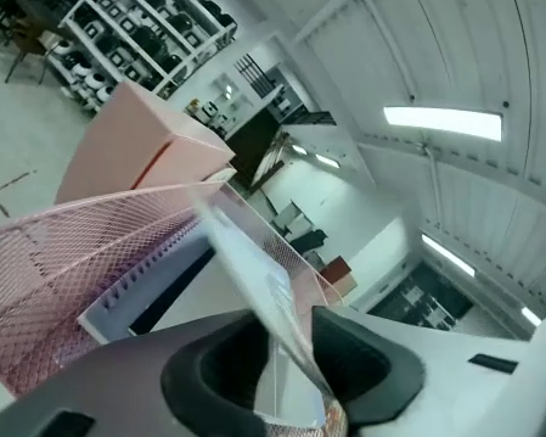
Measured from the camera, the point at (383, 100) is 1.88 m away.
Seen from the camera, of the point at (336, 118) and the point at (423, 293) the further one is the point at (423, 293).
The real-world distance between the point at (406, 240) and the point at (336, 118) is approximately 2.83 m.
